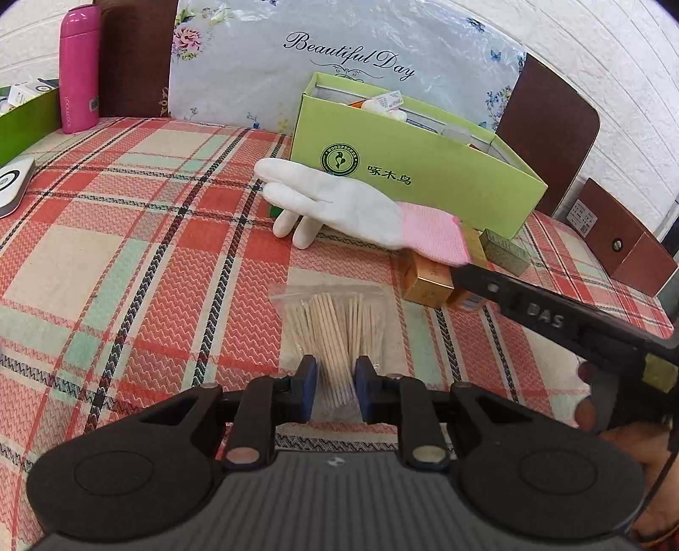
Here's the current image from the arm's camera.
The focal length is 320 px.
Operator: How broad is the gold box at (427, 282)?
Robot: About 4.2 centimetres.
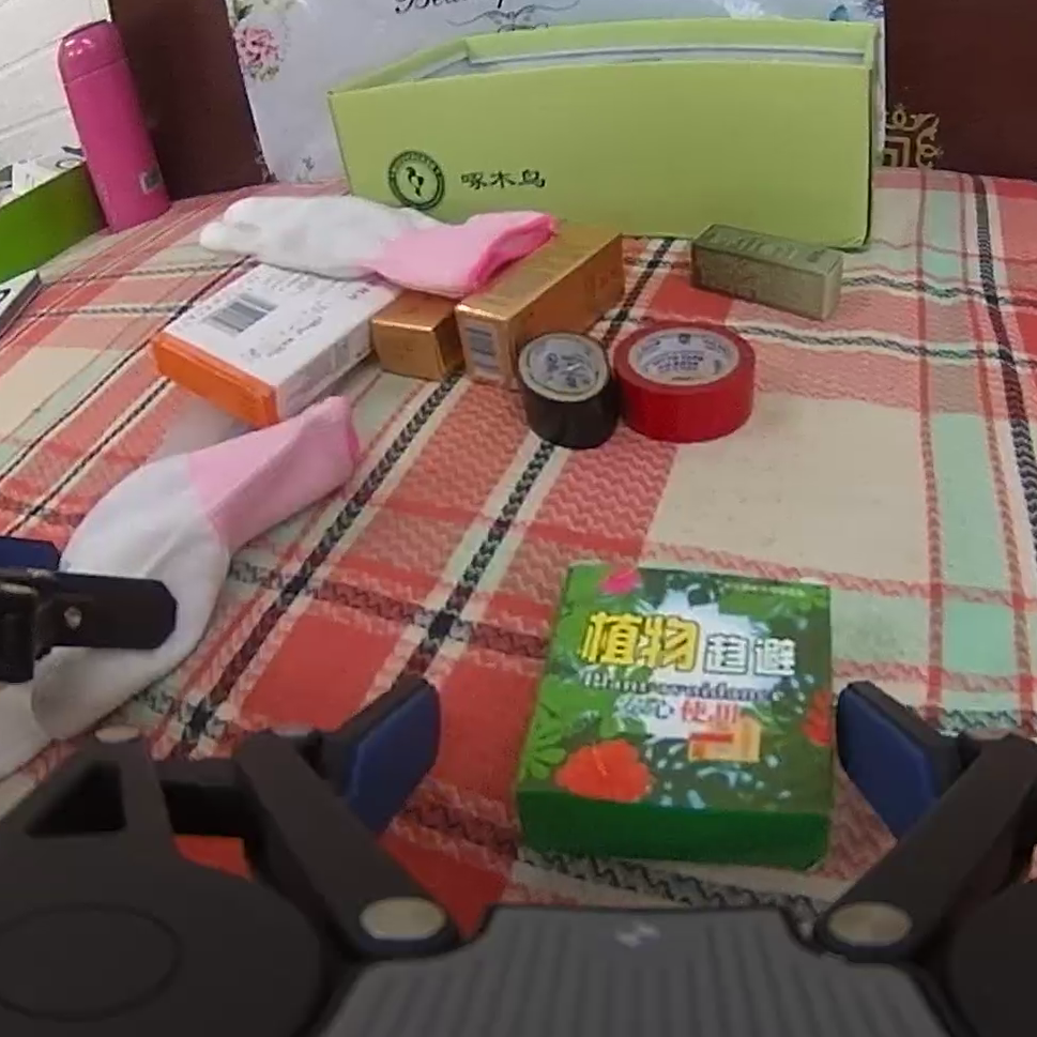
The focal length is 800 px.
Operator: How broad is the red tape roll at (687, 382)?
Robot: About 4.3 centimetres.
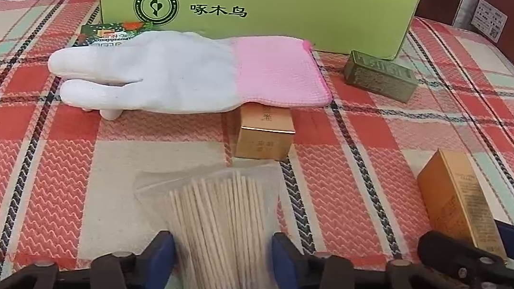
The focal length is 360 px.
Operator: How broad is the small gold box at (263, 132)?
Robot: About 3.3 centimetres.
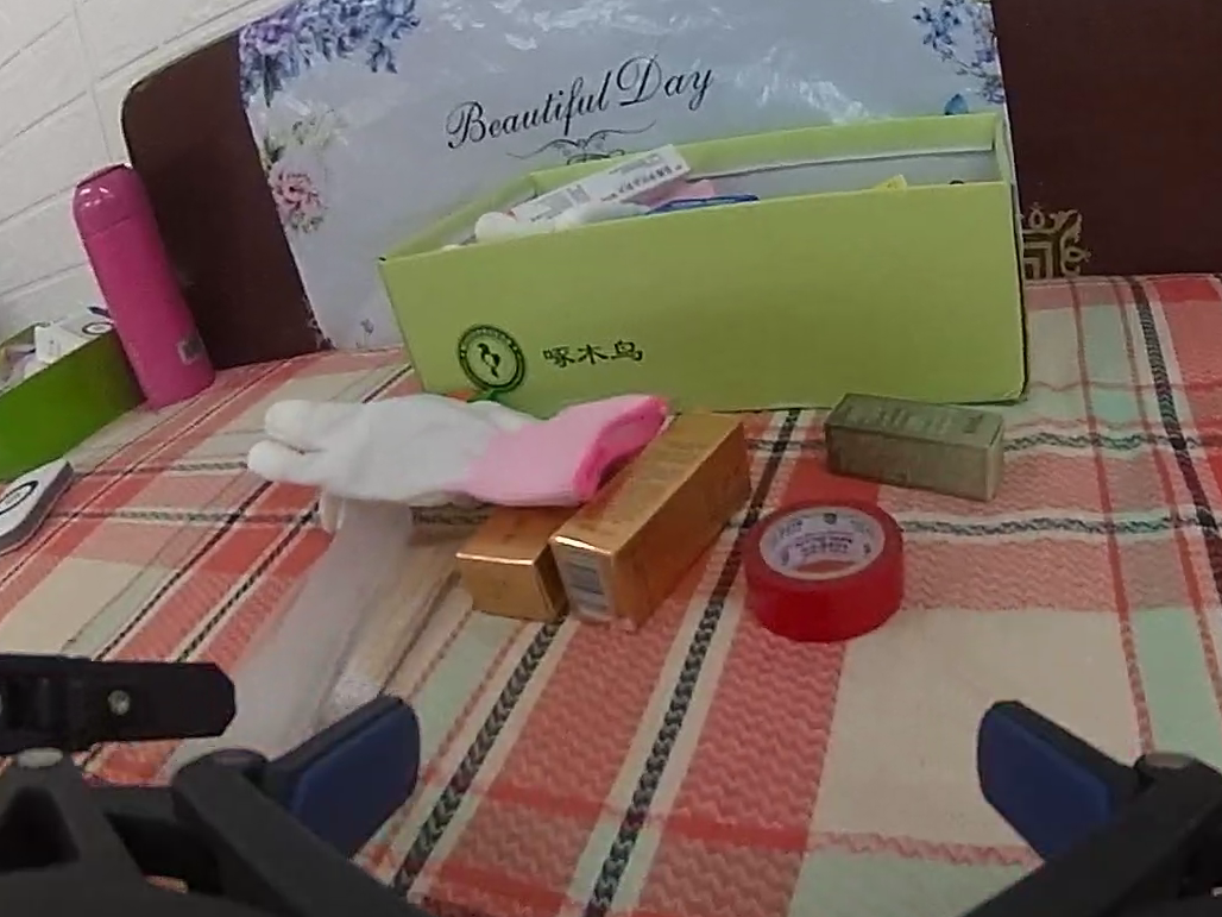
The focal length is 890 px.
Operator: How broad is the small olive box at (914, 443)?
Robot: About 3.0 centimetres.
